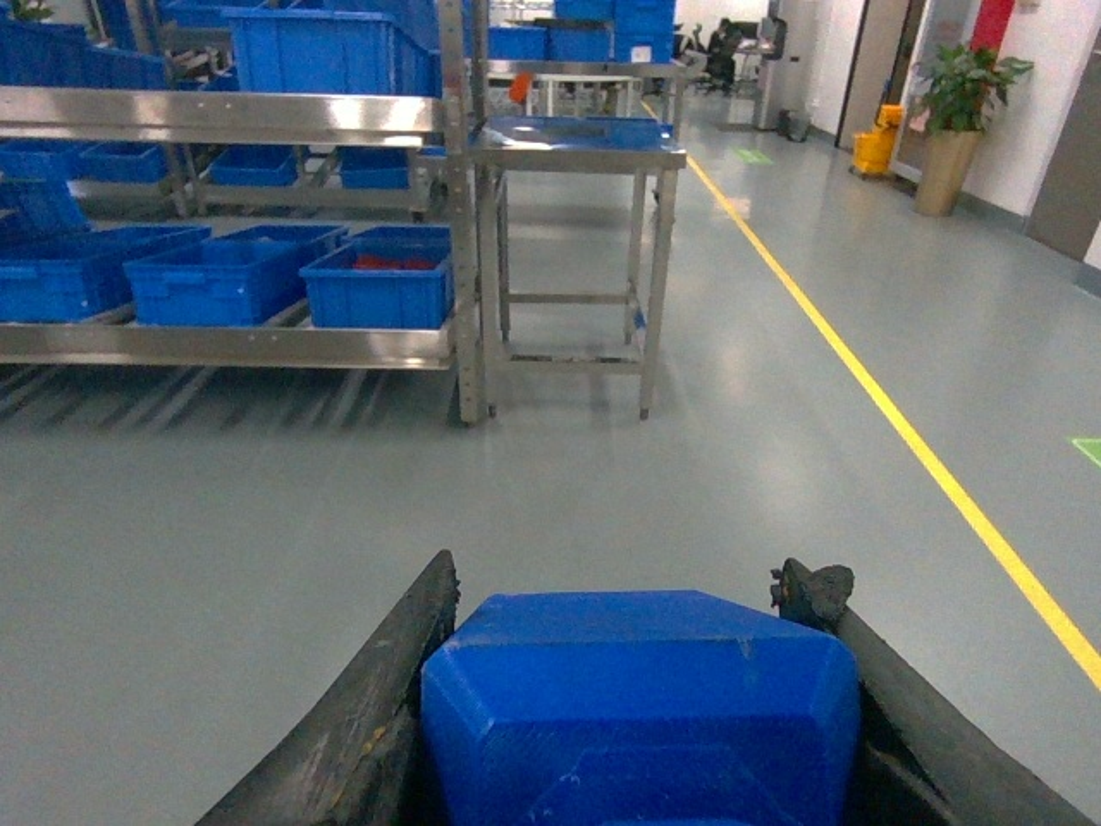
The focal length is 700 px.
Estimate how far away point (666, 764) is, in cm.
6.1
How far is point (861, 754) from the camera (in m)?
0.071
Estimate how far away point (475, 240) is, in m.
2.054
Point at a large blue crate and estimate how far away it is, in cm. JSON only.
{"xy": [671, 706], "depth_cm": 6.2}
